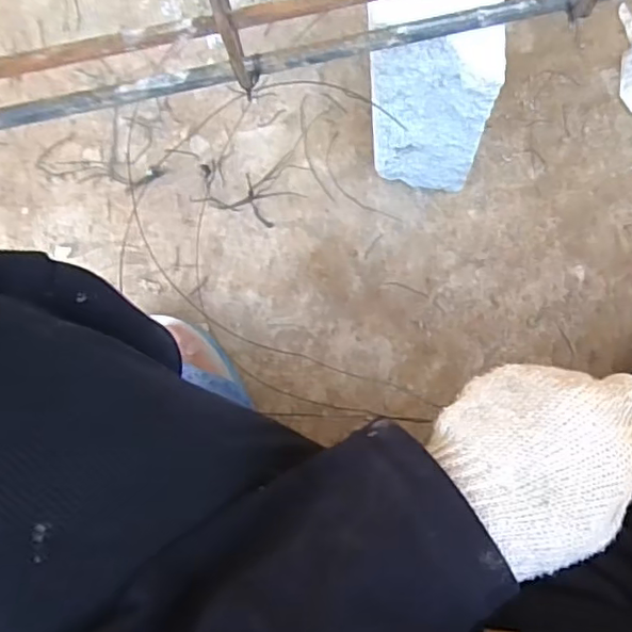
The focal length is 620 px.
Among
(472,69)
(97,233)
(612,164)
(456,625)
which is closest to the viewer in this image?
(456,625)

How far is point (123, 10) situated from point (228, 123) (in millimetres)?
115

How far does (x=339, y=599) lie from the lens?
0.723 ft

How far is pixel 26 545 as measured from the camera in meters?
0.23

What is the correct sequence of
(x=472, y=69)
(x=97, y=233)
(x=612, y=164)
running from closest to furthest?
(x=472, y=69)
(x=612, y=164)
(x=97, y=233)

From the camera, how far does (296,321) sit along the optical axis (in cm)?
54.8

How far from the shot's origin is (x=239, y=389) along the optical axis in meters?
0.53

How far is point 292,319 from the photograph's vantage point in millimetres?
548

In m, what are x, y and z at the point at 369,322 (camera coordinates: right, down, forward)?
(0.053, 0.006, 0.539)

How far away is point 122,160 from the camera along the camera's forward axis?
0.56m

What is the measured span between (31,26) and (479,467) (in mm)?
534

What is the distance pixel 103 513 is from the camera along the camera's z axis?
0.25 meters

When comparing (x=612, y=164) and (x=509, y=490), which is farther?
(x=612, y=164)

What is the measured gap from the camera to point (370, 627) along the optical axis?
21.4cm

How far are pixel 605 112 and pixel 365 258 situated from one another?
0.836 feet

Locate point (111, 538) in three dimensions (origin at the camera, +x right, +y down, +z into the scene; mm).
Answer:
(-71, 83, 250)

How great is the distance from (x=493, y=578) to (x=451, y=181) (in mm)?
355

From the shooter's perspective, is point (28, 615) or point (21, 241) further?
point (21, 241)

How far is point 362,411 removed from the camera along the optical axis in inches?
21.25

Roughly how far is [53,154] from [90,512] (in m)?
0.40

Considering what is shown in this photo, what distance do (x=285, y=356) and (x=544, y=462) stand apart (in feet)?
1.15

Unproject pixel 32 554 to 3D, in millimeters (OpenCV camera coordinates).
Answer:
(-92, 82, 236)

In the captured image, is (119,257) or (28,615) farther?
(119,257)
